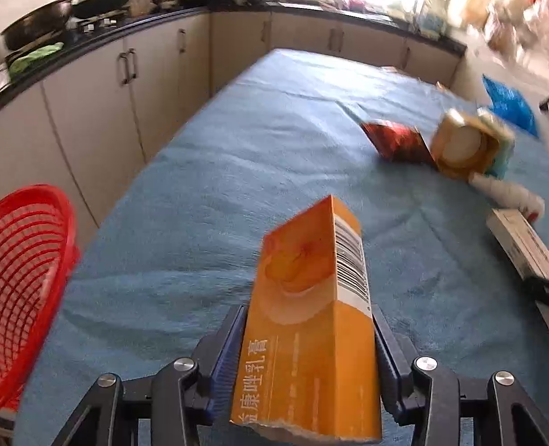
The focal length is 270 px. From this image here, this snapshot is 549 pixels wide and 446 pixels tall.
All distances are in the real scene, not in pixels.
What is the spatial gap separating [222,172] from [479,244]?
218 millimetres

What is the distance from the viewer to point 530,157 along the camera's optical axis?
0.343m

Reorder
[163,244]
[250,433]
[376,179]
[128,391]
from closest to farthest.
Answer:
[128,391] < [250,433] < [163,244] < [376,179]

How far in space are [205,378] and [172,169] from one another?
0.171 m

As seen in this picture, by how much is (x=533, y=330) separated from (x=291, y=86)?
0.393 metres

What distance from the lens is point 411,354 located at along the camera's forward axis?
7.5 centimetres

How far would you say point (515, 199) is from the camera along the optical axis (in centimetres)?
20.1

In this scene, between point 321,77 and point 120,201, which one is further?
point 321,77

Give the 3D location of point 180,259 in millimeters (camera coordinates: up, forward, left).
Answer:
(-21, 153, 55)

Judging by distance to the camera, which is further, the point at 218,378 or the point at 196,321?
the point at 196,321

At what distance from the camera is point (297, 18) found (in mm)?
1189

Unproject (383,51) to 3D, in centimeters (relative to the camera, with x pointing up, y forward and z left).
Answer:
(95.7, 120.7, -56.4)

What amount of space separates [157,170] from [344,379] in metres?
0.198

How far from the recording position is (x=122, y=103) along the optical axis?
2.814ft

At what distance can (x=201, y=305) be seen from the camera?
0.135 metres

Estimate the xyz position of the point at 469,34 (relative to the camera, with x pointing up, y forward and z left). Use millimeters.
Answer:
(1078, 949, -1023)

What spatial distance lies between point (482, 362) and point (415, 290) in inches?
2.63

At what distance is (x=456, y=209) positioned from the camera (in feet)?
0.674

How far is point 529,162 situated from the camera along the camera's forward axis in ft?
1.071

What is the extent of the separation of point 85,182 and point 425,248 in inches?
38.70

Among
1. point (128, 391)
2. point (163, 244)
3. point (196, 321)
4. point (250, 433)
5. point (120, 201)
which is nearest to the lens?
point (128, 391)

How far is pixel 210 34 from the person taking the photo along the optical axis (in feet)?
4.316

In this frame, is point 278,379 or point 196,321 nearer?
point 278,379
